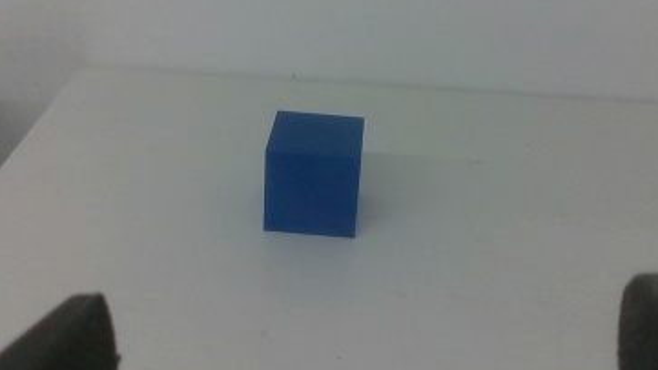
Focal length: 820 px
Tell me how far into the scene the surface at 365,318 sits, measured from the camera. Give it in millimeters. 406 mm
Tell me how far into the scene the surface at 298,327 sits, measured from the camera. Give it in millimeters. 397 mm
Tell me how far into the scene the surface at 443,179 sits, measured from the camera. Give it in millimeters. 525 mm
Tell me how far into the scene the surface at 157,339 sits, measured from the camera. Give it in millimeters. 386 mm
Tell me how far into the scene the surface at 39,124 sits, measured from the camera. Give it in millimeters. 570 mm
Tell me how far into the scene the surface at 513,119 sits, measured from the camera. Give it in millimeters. 605 mm
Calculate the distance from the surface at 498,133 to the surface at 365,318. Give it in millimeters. 229 mm
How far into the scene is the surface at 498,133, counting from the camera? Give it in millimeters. 584 mm
